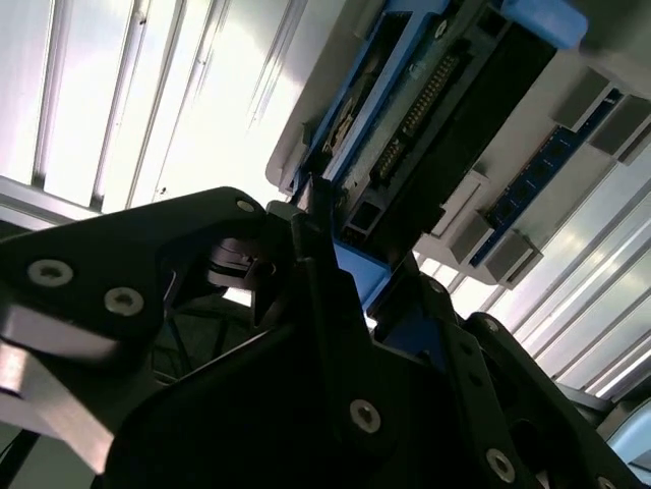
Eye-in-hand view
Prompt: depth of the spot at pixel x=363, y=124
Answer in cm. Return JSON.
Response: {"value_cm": 15}

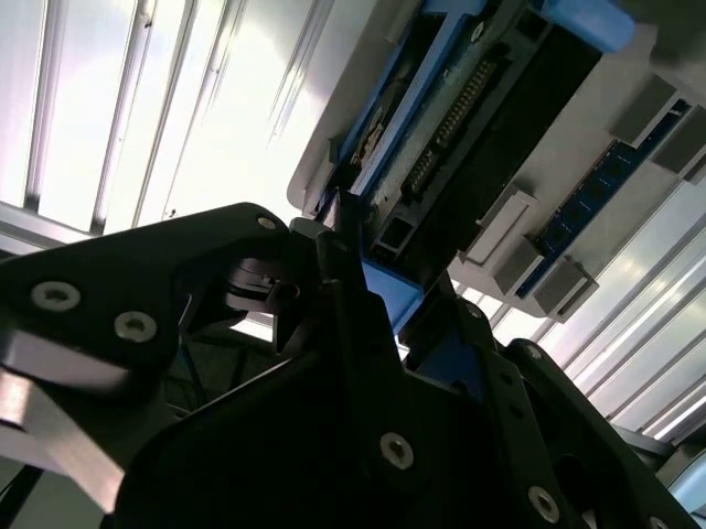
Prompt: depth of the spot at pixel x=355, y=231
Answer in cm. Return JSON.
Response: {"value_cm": 13}

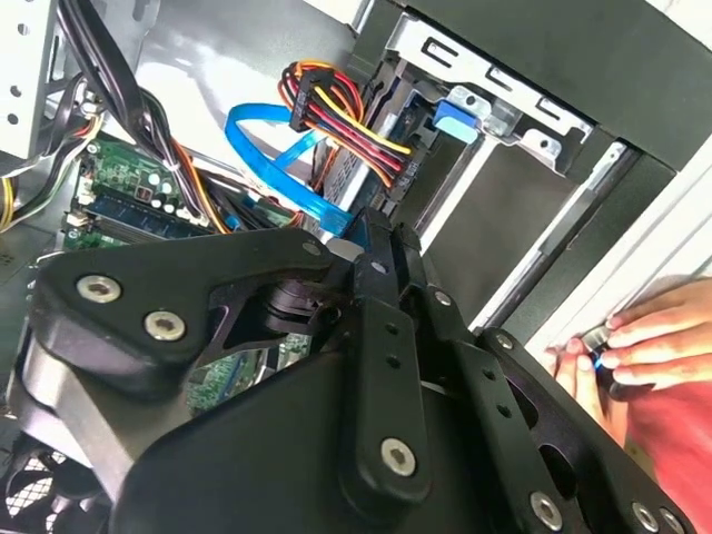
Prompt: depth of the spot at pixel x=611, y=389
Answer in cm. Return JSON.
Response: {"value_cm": 43}

